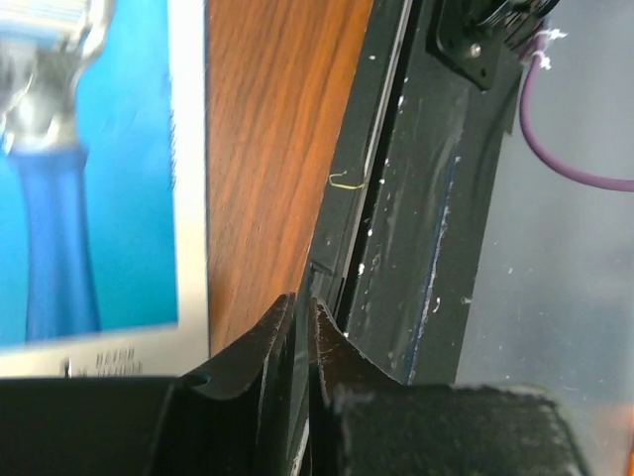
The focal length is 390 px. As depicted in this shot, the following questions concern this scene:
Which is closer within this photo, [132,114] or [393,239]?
[132,114]

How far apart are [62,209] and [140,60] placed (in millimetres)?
58

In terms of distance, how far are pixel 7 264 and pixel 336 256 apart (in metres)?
0.154

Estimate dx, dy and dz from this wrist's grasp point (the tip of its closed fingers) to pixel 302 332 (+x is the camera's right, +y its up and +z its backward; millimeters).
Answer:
(-3, -27, -68)

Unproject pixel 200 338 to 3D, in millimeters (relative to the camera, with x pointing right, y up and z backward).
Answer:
(-48, -38, -151)

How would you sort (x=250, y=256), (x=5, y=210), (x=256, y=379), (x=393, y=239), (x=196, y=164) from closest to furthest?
(x=256, y=379) < (x=5, y=210) < (x=196, y=164) < (x=250, y=256) < (x=393, y=239)

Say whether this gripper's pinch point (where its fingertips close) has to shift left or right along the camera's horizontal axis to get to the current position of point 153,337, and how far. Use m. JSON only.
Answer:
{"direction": "left", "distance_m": 0.054}

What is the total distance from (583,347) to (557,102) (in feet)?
0.864

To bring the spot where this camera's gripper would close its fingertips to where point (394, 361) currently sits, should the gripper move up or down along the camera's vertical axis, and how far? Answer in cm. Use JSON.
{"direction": "down", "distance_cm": 5.5}

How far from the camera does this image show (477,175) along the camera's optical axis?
0.984 ft

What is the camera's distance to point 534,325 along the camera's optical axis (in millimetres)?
358

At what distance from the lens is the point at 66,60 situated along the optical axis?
0.404 ft

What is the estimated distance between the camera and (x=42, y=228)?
0.122m

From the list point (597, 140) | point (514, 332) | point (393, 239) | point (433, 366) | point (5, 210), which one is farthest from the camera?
point (597, 140)

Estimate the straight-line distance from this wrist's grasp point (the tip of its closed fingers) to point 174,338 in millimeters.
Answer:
50

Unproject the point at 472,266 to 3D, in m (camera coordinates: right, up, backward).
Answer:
(0.115, -0.019, -0.298)

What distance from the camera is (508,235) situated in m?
0.328

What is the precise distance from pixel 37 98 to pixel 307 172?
128 millimetres

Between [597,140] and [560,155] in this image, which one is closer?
[560,155]

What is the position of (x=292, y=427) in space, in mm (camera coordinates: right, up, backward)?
(-17, -102, -210)

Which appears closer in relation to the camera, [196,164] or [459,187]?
[196,164]

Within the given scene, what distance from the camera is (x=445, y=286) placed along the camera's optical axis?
28.1 cm

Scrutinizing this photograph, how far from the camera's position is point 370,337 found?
0.242 m

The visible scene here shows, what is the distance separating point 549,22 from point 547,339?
30.0cm

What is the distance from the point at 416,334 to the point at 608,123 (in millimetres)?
376

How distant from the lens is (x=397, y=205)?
25.5 centimetres

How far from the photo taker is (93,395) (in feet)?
0.106
